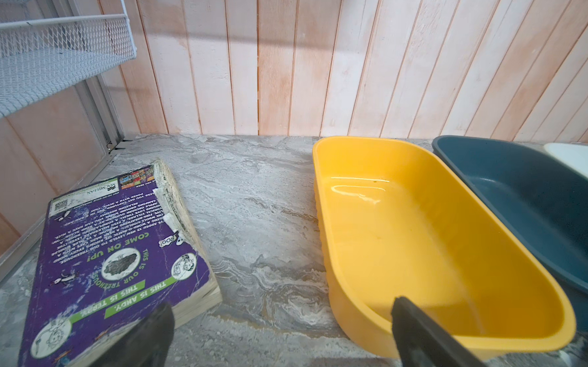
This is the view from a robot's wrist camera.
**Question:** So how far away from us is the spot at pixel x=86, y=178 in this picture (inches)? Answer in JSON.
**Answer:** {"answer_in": 13.0}

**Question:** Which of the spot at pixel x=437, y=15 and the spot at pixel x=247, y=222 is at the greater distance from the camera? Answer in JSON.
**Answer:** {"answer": "spot at pixel x=437, y=15"}

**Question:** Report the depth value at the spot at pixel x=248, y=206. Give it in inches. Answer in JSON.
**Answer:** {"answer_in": 11.4}

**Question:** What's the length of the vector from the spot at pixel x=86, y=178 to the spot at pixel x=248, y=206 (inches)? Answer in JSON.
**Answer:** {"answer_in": 10.5}

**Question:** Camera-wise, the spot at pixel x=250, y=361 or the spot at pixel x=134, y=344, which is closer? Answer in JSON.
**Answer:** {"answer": "spot at pixel x=134, y=344"}

